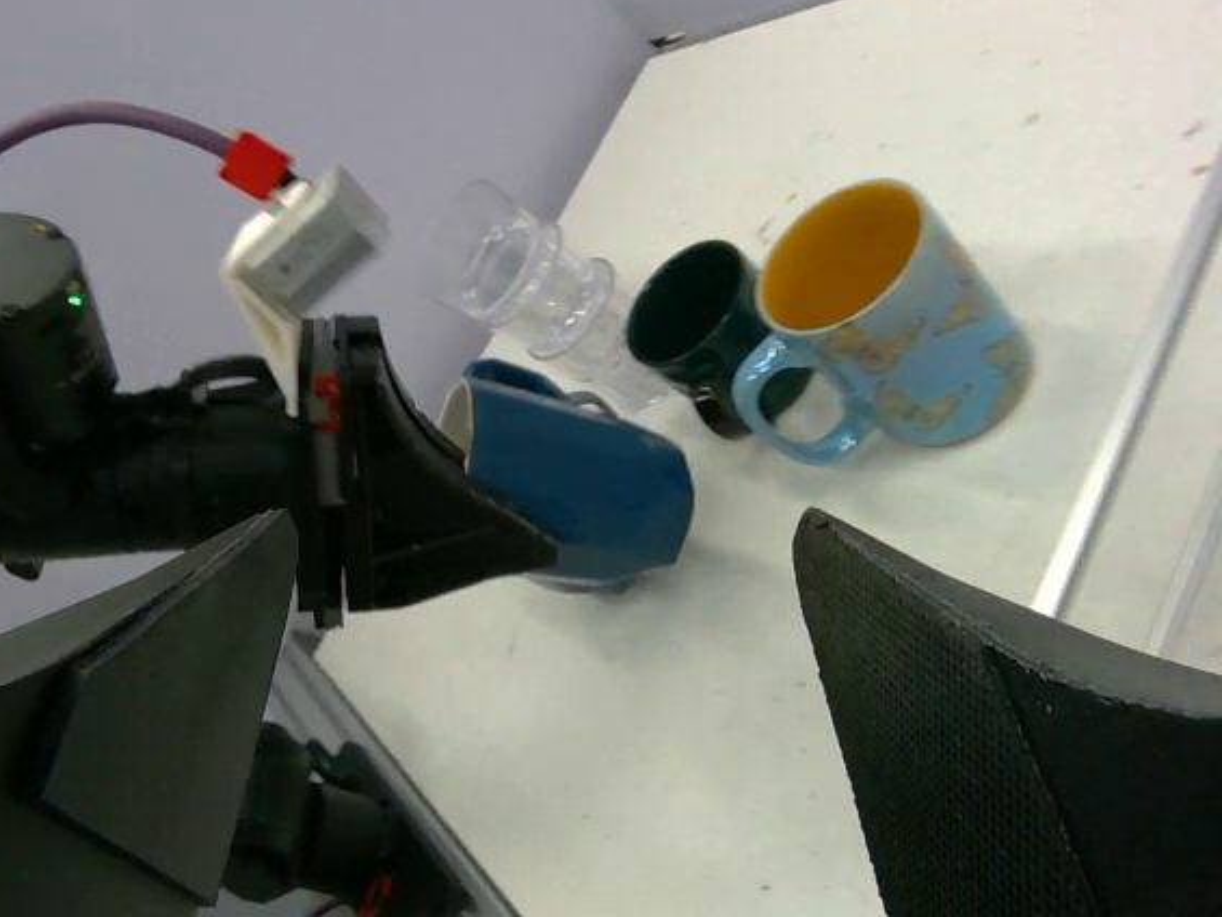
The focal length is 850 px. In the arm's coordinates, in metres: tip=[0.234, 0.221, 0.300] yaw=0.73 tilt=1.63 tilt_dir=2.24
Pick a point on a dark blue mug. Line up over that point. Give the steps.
Dark blue mug: at (580, 472)
Going straight down, the gripper lands at: (1120, 873)
Offset right in the image ~ -0.095 m
Offset up in the image ~ 0.136 m
Image right, in the arm's axes = (cos(yaw), sin(yaw)) = (cos(0.73), sin(0.73)) = (0.745, 0.667)
Image up, in the arm's axes = (-sin(yaw), cos(yaw)) = (-0.667, 0.745)
Move = offset right * image right + offset up * image up = -0.095 * (0.745, 0.667) + 0.136 * (-0.667, 0.745) = (-0.161, 0.038) m
New position = tip + move = (0.234, 0.221) + (-0.161, 0.038) = (0.073, 0.259) m
Distance to move = sqrt((-0.161)**2 + 0.038**2) = 0.165 m
Lined up before moving (within 0.02 m)? 0.165 >= 0.02, so no
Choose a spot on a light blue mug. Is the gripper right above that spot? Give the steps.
Light blue mug: at (907, 327)
Going straight down, the gripper lands at: (1120, 873)
Offset right in the image ~ 0.029 m, ignoring height (the point only appears left of the landing spot because of the viewpoint)
Offset up in the image ~ 0.187 m
Image right, in the arm's axes = (cos(yaw), sin(yaw)) = (cos(0.73), sin(0.73)) = (0.745, 0.667)
Image up, in the arm's axes = (-sin(yaw), cos(yaw)) = (-0.667, 0.745)
Move = offset right * image right + offset up * image up = 0.029 * (0.745, 0.667) + 0.187 * (-0.667, 0.745) = (-0.103, 0.159) m
New position = tip + move = (0.234, 0.221) + (-0.103, 0.159) = (0.131, 0.380) m
Distance to move = sqrt((-0.103)**2 + 0.159**2) = 0.189 m
Lined up (within 0.02 m)? 0.189 >= 0.02, so no
